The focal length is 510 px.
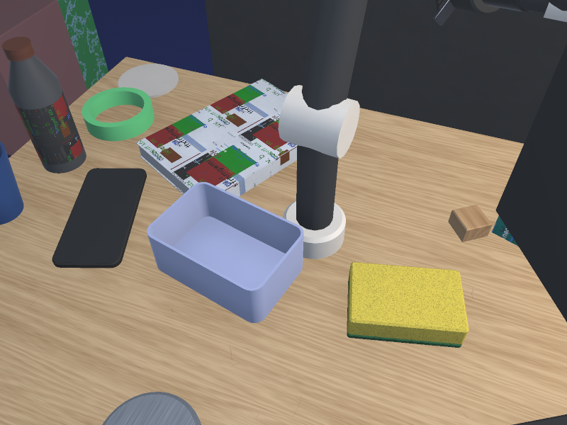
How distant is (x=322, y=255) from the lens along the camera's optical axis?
55.5 centimetres

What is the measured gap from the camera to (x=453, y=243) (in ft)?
1.90

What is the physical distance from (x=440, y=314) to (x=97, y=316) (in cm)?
33.6

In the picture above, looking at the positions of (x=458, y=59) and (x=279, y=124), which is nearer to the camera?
(x=279, y=124)

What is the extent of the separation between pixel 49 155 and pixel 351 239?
0.39 meters

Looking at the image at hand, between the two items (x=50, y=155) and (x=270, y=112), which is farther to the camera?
(x=270, y=112)

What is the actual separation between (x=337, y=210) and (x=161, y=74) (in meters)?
0.41

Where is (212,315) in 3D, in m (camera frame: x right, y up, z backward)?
(-0.072, -0.104, -0.516)

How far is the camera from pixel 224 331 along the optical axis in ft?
1.65

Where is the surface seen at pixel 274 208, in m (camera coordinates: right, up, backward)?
(-0.011, 0.005, -0.617)

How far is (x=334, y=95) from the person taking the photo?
0.44 m

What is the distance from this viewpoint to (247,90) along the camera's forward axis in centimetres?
74.8

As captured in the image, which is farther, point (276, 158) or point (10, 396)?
point (276, 158)

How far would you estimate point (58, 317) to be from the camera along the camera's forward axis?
20.28 inches

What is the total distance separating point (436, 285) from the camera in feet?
1.64

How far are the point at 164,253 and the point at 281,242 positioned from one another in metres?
0.12

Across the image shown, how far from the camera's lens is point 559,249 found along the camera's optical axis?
0.42 metres
